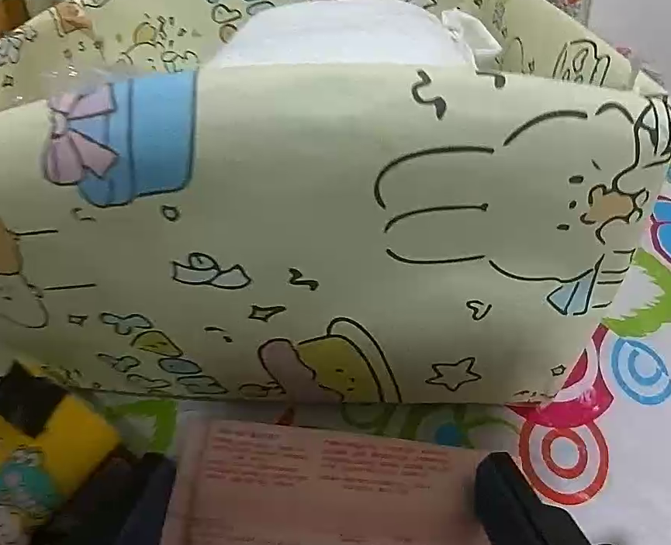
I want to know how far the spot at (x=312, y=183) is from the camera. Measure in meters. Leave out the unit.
0.074
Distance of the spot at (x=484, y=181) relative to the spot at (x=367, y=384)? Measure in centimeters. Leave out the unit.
6.4
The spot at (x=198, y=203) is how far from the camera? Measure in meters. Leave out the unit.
0.077
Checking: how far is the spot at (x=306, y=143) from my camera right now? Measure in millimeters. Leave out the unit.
69
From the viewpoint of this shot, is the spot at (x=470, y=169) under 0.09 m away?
yes
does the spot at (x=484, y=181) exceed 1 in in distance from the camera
yes
